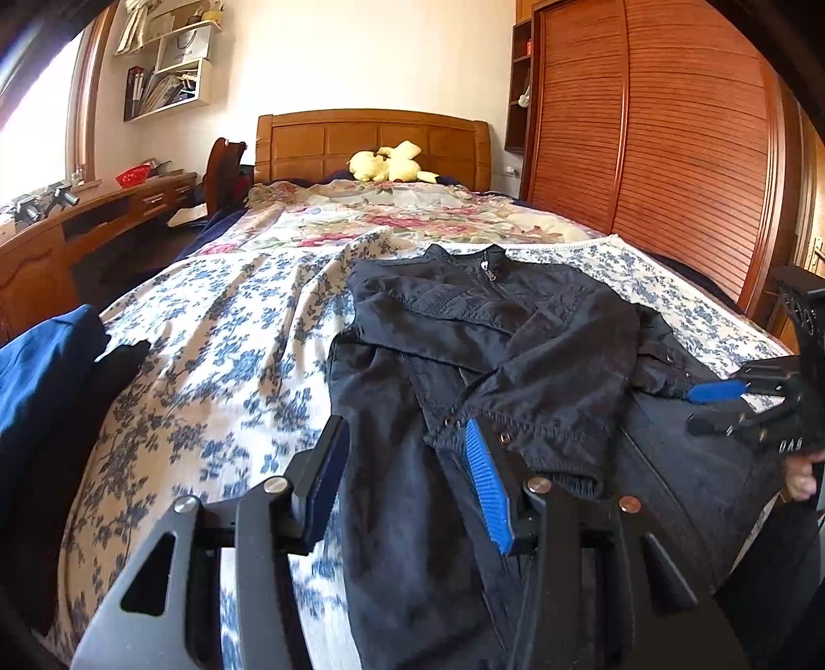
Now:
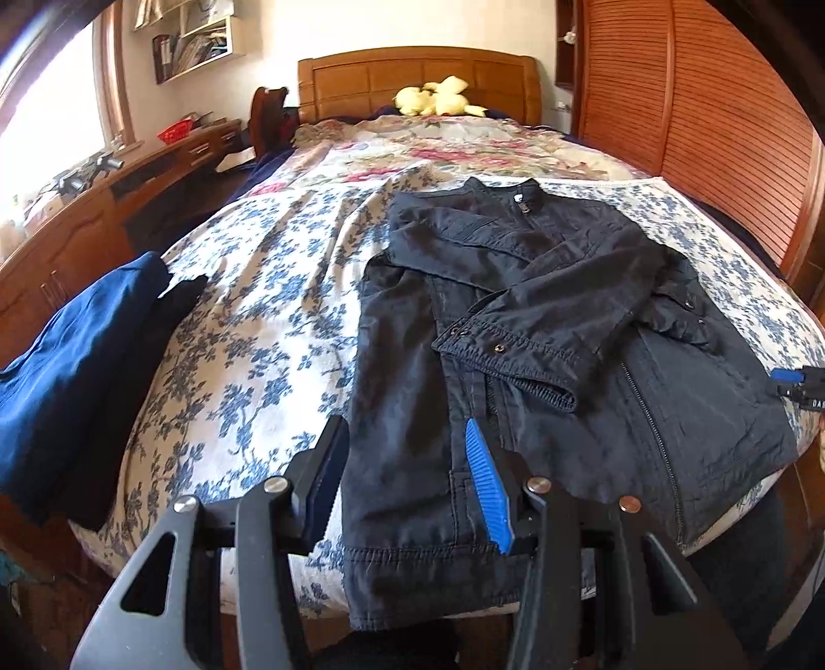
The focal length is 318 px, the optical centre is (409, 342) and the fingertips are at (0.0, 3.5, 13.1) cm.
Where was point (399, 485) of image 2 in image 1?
[433, 624]
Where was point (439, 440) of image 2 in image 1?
[461, 557]
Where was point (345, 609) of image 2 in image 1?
out of view
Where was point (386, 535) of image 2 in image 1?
out of view
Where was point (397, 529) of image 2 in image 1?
out of view
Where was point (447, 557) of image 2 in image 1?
out of view
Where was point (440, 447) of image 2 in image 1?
[466, 567]
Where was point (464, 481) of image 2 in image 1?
[503, 602]
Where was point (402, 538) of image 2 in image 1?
out of view
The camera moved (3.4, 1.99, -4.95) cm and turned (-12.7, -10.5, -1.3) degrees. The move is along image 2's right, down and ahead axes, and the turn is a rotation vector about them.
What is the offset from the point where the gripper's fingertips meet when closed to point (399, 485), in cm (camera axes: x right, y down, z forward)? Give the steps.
Match in image 1: (433, 624)
Lens distortion: significant, but it mostly cancels in the depth
Corrected for the turn = (433, 624) rotated by (12.7, 10.5, 1.3) degrees = (480, 524)
Parallax in x = 480 - 399 = 81 px
Pixels from centre = 480 - 409 = 71 px
Depth = (focal length * move right - pixels from centre * move ahead) / parallax = (318 * 3.4 - 71 * (-4.95)) / 81 = (1081.2 - (-351.45)) / 81 = 1432.65 / 81 = 17.7 cm
Right of the camera ≈ -0.6 cm
Down from the camera ≈ 8.6 cm
Offset = (right, down, depth) - fingertips = (-0.6, 8.6, 17.7) - (0.0, 3.5, 13.1) = (-0.6, 5.1, 4.6) cm
Between the fingers? no
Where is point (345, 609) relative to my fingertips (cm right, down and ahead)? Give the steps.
Match in image 1: out of view, so can't triangulate
Depth ≈ 16.0 cm
Right of the camera ≈ -4.5 cm
Down from the camera ≈ 18.8 cm
Offset = (right, down, depth) - fingertips = (-4.5, 18.8, 16.0) - (0.0, 3.5, 13.1) = (-4.5, 15.3, 2.9) cm
Between the fingers? no
